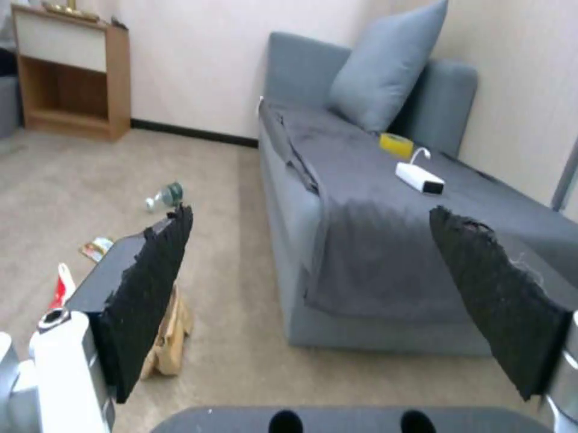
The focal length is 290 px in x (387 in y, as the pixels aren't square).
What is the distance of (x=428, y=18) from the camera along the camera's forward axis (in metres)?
1.160

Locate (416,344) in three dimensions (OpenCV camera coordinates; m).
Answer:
(0.320, 0.241, 0.743)

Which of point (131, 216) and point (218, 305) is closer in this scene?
point (218, 305)

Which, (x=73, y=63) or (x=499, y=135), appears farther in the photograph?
(x=73, y=63)

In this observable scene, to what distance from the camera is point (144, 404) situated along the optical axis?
54.2cm

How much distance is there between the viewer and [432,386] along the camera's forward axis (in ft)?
2.292

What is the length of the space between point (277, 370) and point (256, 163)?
1237mm

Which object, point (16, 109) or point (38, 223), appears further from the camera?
point (16, 109)

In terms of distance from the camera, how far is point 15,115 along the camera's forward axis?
1.433 metres

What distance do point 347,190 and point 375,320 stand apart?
21.9 cm

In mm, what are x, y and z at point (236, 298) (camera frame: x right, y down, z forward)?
(-147, 166, 813)

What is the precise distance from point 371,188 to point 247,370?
405 mm

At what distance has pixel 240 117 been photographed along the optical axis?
197.3cm

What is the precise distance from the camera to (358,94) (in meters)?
1.384

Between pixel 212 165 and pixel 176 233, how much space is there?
1582mm

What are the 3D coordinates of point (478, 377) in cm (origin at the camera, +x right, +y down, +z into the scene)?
(48.4, 30.6, 75.0)

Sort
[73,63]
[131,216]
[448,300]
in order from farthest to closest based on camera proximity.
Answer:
1. [73,63]
2. [131,216]
3. [448,300]

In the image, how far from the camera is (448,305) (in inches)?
25.62

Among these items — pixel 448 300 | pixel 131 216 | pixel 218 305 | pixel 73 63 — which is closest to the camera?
pixel 448 300

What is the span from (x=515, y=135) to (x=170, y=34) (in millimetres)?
1790

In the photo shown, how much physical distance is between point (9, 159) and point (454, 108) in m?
1.815

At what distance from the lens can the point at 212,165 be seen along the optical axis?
161.5cm

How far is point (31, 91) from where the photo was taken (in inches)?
58.52
